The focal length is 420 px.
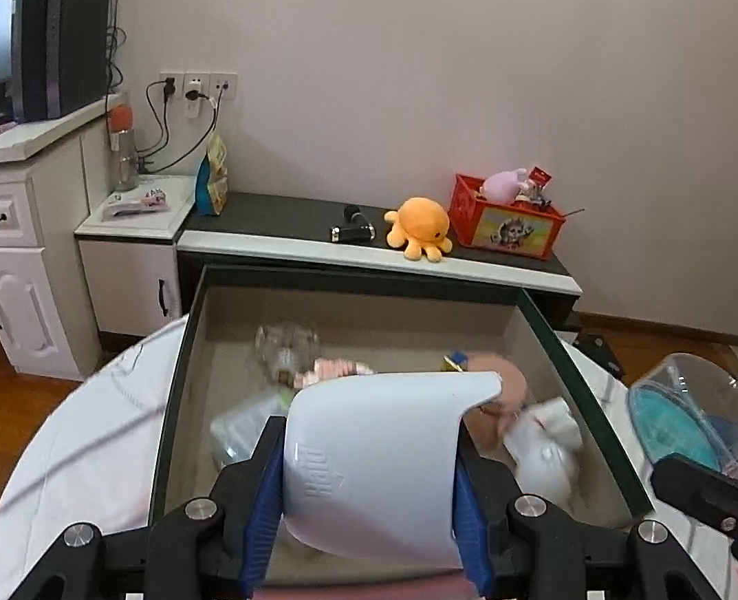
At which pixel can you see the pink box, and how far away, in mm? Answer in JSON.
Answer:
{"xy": [370, 589], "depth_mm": 155}

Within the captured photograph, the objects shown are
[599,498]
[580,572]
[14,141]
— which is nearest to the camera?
[580,572]

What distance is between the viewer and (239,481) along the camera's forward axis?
0.287 ft

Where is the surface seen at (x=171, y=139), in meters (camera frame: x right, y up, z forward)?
(-0.619, 0.514, 1.169)

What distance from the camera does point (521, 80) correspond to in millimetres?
1176

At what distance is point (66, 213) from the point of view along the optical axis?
86.7 centimetres

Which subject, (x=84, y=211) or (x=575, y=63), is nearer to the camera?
(x=84, y=211)

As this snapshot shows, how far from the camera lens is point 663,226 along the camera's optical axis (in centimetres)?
153.2

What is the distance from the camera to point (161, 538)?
0.212 ft

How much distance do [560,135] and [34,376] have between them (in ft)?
6.257

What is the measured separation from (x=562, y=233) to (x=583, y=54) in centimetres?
69.7

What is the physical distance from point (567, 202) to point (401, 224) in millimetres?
735

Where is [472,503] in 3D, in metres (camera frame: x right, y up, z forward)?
(0.022, -0.043, 0.081)

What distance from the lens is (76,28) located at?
71.9 cm

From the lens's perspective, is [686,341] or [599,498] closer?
[599,498]

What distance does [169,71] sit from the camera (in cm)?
105.1

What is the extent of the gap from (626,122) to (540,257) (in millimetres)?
657

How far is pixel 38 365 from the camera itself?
97.9cm
